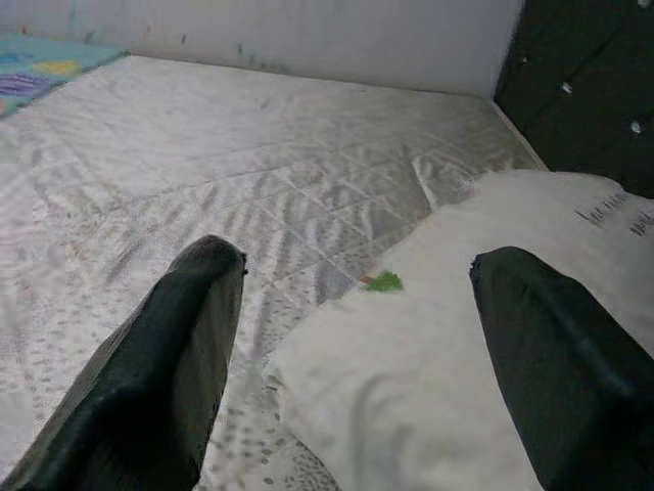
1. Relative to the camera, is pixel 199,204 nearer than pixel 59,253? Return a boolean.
False
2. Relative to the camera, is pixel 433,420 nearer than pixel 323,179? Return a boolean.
True
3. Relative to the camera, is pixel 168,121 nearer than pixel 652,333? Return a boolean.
False
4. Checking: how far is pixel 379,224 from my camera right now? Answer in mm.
It's about 715 mm away.
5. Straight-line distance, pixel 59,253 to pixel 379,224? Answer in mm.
approx 486 mm
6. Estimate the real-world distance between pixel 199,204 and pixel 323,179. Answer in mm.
I get 245 mm.
